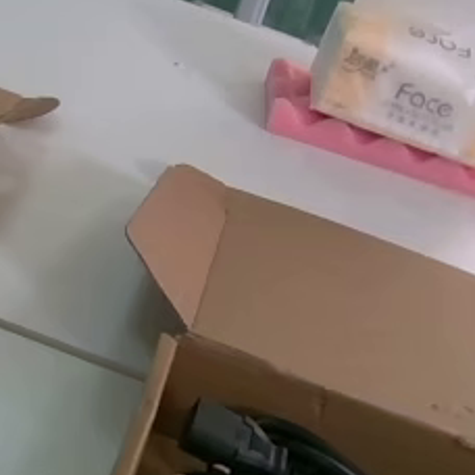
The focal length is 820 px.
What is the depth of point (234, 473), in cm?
28.9
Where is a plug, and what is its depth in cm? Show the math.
Pixel: (226, 438)
Opposite edges: (188, 421), (285, 470)
Span in pixels = √((285 - 188)² + (470 - 421)²) = 109 px
True span ≈ 4.1 cm
Distance = focal length · true span / span in pixels = 820 · 4.1 / 109 = 30.8 cm
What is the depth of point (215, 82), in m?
0.703
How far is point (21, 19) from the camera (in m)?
0.704
